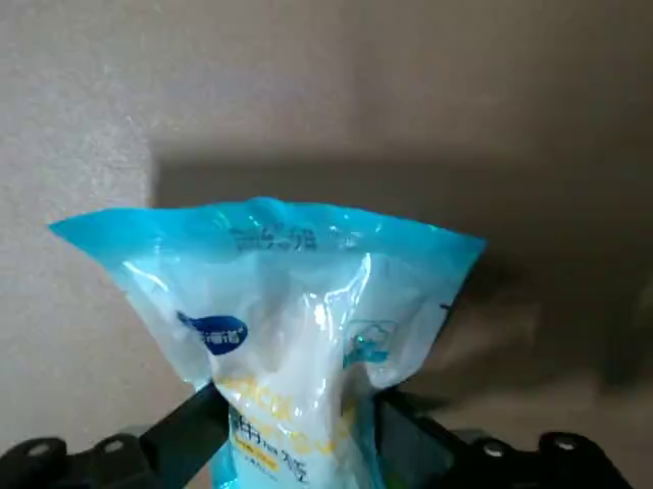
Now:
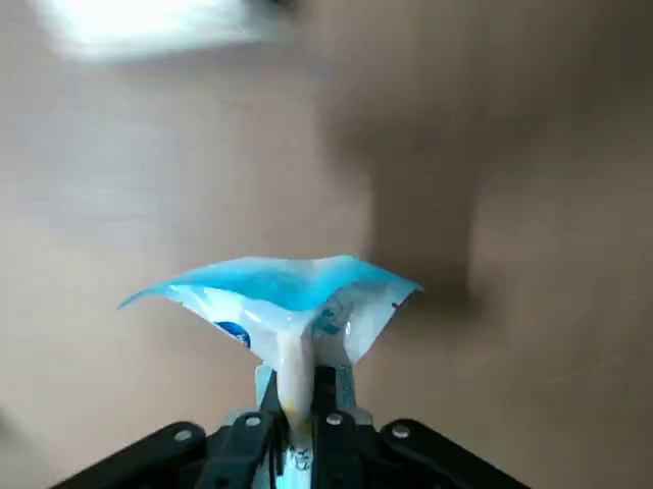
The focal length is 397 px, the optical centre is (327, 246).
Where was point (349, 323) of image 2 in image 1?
moved
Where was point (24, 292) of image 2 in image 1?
out of view
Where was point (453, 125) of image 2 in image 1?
out of view
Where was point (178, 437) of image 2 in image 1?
on the gripper
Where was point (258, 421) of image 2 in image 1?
on the gripper
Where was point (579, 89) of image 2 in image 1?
out of view
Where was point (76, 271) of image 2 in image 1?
out of view
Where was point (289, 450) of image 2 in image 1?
moved
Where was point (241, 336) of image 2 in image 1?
moved
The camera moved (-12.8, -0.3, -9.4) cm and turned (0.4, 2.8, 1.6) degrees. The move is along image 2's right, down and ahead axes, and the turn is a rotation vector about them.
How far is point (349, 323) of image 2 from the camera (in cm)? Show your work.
Same point in image 1: it moved, so can't triangulate
Estimated depth ≈ 13.9 cm
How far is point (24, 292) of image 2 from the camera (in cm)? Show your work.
Same point in image 1: out of view, so can't triangulate
Estimated depth ≈ 23.0 cm
